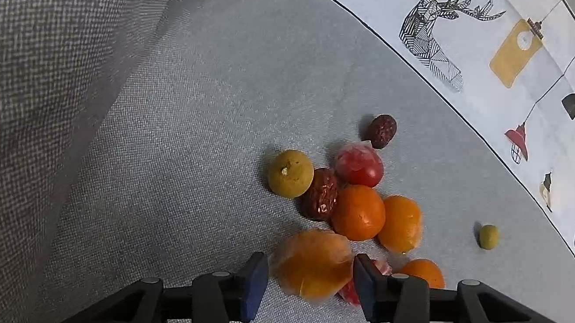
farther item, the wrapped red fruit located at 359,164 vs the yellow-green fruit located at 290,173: The wrapped red fruit
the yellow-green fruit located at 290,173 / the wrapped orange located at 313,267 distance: 0.056 m
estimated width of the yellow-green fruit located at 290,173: 0.027 m
